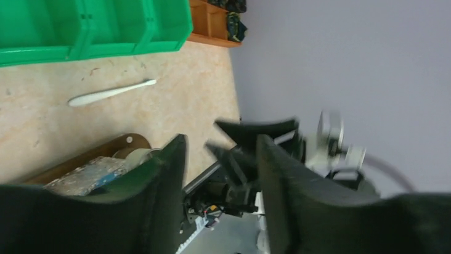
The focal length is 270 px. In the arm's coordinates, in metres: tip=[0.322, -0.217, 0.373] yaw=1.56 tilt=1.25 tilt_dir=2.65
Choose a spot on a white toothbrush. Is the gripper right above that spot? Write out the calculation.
White toothbrush: at (89, 98)
Where the gripper would land: (4, 139)
Gap right in the image ~ 0.113 m
Gap up in the image ~ 0.072 m
Image right, in the arm's axes = (cos(yaw), sin(yaw)) = (cos(1.56), sin(1.56)) = (0.011, 1.000)
Image up, in the arm's axes = (-sin(yaw), cos(yaw)) = (-1.000, 0.011)
Move = gap right * image right + gap up * image up = 0.113 * (0.011, 1.000) + 0.072 * (-1.000, 0.011) = (-0.071, 0.114) m
New position = tip + move = (0.322, -0.217) + (-0.071, 0.114) = (0.251, -0.103) m
Distance to move = sqrt((-0.071)**2 + 0.114**2) = 0.134 m
Lined up (within 0.02 m)? 0.134 >= 0.02, so no
